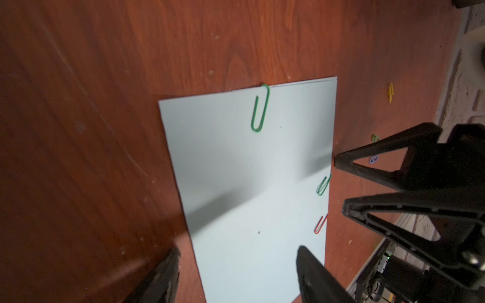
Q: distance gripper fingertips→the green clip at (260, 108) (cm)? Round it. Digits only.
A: 8
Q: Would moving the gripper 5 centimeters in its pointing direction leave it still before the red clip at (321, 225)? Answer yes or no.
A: yes
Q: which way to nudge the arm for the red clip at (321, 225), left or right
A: right
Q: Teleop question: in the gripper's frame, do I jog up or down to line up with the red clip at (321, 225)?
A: down
